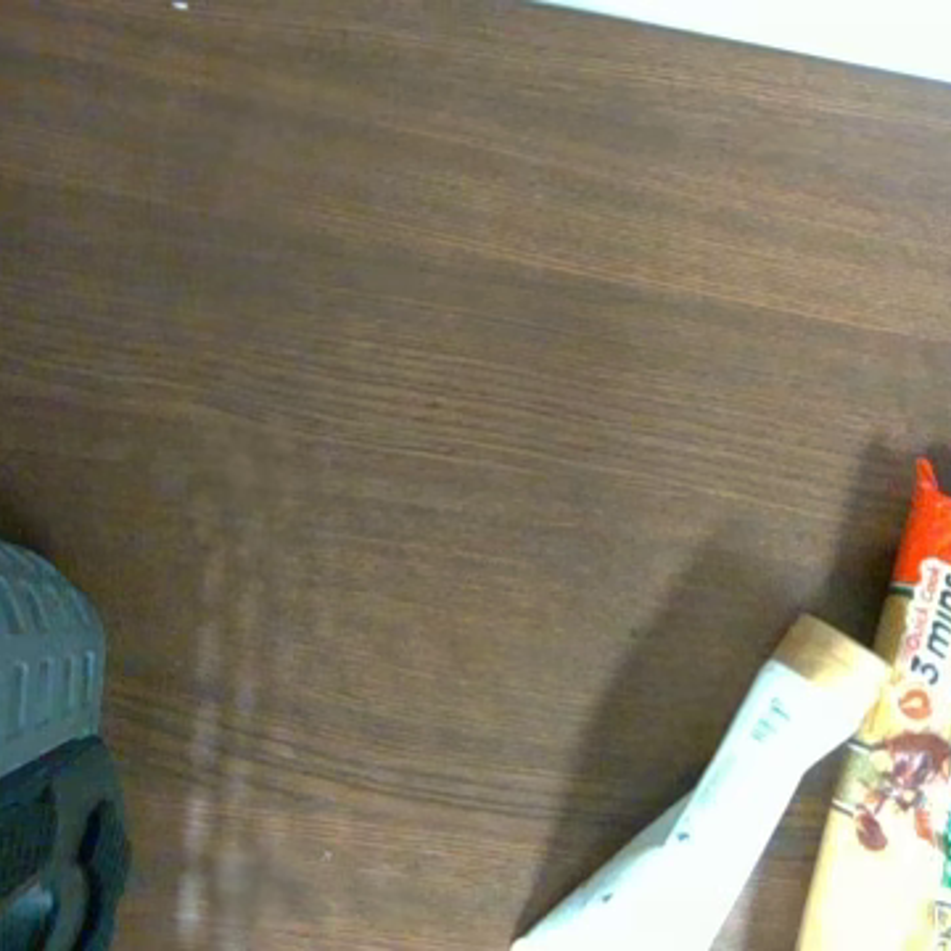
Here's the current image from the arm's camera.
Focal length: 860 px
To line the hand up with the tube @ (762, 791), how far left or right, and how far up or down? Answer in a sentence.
That's 97 mm right and 227 mm down.

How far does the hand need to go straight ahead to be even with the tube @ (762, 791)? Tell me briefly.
Approximately 216 mm.

